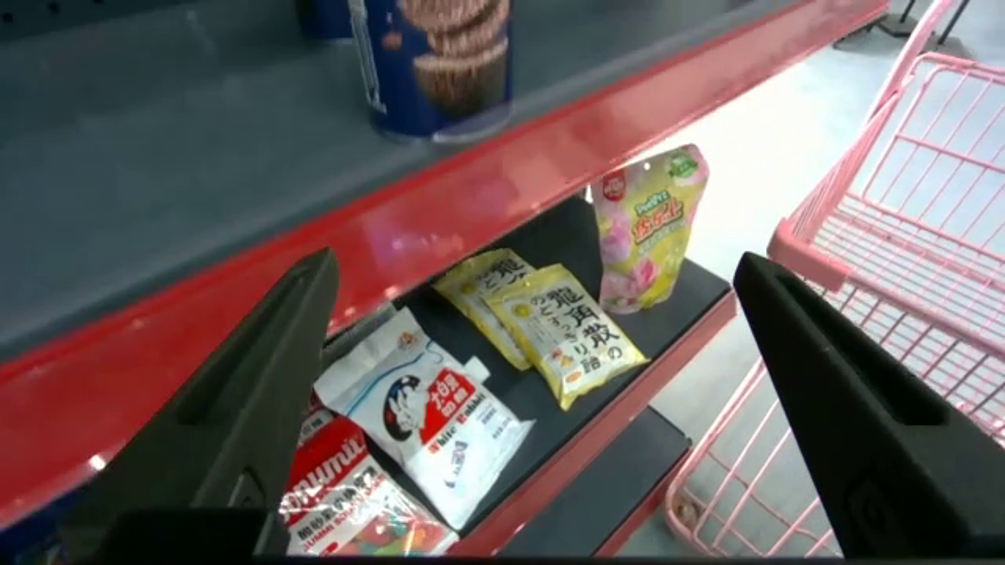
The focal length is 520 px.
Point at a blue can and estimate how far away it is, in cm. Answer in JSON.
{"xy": [434, 46], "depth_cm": 19.5}
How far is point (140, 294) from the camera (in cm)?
16.2
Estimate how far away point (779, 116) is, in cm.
223.7
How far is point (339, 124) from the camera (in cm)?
23.6
